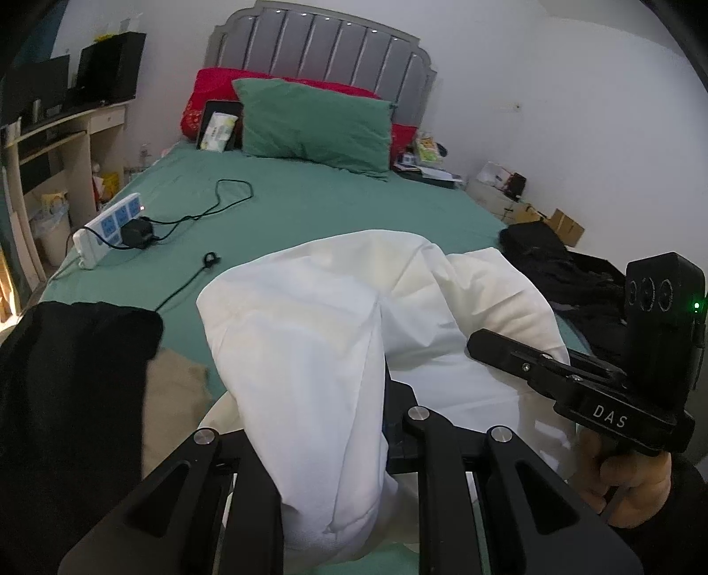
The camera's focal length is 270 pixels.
> How much distance lies between point (185, 389) and the large white garment seen at (318, 319), point to point (m)? Return JSON.
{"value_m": 0.191}
> I'd like the distance from the camera to point (336, 97). In m, please. Return JSON.
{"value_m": 0.921}
> Find a green pillow. Give the pixel, then the depth in m. Return JSON.
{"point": [318, 124], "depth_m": 0.944}
> Locate a red pillow with one point. Return JSON.
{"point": [213, 88]}
> Determine the distance from point (232, 370) to point (540, 145). In m, please. Return JSON.
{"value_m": 2.715}
> What is the distance between the green bed sheet seen at (336, 208) and point (501, 310), measured point to point (m)? Return JSON.
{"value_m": 0.629}
